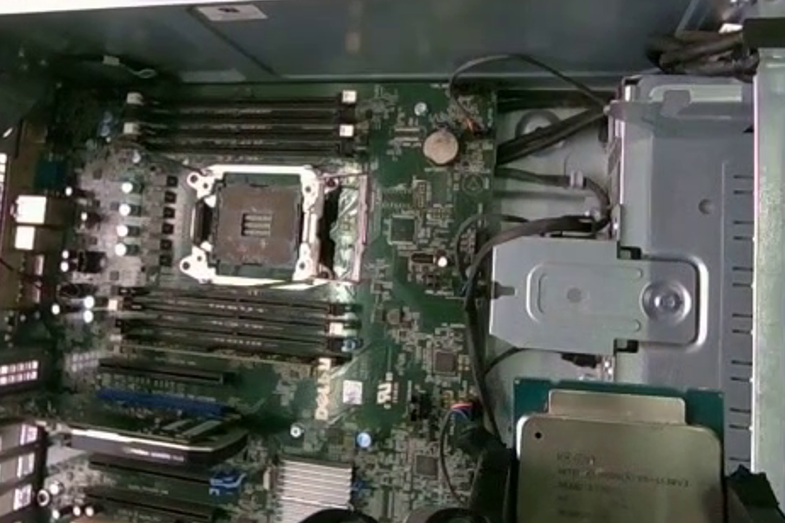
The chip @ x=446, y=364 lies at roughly 14.6 inches from the camera.
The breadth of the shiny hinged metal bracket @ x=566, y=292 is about 1.8 inches.
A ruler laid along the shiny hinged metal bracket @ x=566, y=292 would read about 3.2 inches.
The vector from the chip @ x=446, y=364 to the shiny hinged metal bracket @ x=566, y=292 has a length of 4.3 inches.
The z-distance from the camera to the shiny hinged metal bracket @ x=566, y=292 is 11.1 inches.
